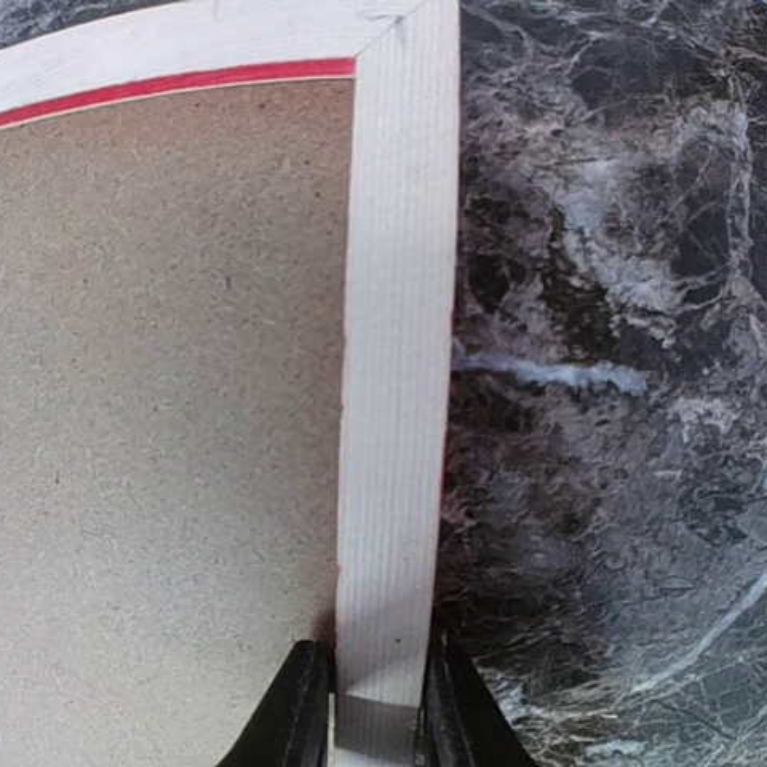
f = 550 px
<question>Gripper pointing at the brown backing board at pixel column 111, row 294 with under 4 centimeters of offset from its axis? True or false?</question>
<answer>False</answer>
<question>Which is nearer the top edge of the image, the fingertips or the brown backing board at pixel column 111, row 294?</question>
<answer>The brown backing board at pixel column 111, row 294</answer>
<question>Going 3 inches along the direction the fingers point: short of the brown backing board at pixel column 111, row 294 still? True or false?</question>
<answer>False</answer>
